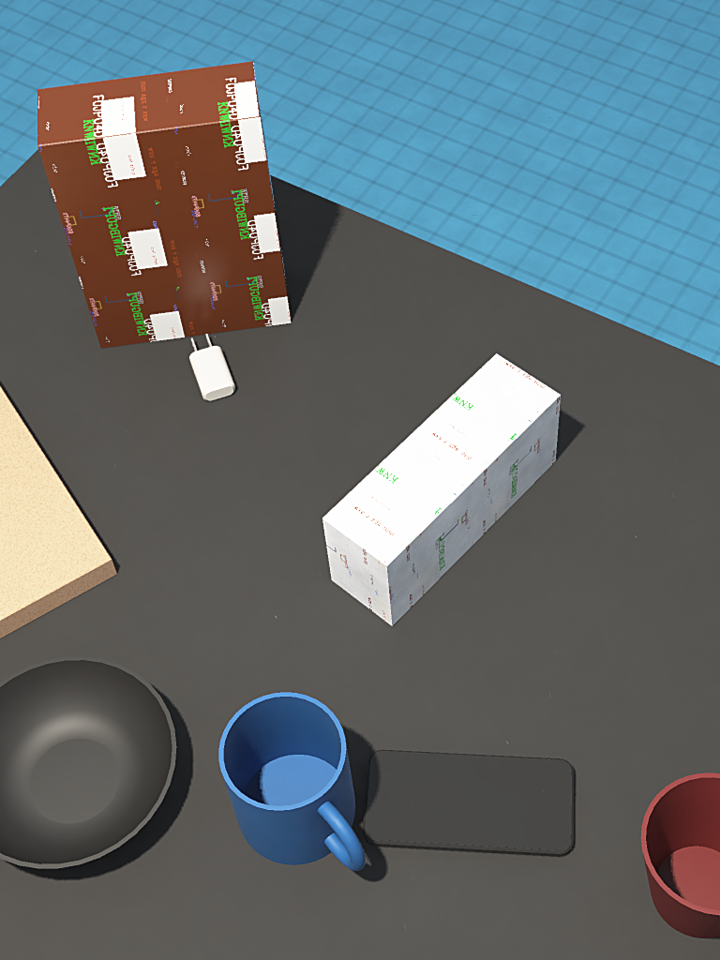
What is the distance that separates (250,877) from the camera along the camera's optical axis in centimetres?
104.1

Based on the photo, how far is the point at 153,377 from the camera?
1.286 metres

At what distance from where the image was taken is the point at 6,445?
48.29 inches

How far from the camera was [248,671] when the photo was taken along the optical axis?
1127 millimetres

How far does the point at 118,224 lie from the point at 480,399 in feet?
1.012

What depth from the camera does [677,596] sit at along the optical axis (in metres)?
1.141

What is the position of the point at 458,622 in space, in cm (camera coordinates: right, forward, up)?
(7.2, 114.0, -10.4)

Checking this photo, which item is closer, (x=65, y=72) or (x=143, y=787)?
(x=143, y=787)

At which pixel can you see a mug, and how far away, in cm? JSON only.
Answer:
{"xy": [288, 771], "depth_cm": 107.8}

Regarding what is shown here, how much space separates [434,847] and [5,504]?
1.388 feet

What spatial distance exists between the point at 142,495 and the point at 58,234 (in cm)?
29.8

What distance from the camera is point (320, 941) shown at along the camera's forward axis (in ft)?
3.325

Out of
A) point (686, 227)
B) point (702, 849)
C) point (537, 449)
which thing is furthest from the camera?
point (686, 227)

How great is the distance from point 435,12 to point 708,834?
5.800ft

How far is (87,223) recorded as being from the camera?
118.5cm

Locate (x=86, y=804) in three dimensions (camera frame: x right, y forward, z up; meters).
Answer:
(-0.188, 1.073, -0.224)

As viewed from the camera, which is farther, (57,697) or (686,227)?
(686,227)

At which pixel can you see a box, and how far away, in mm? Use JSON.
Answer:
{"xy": [442, 488], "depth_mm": 1102}

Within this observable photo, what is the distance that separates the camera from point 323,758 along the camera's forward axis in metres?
1.078
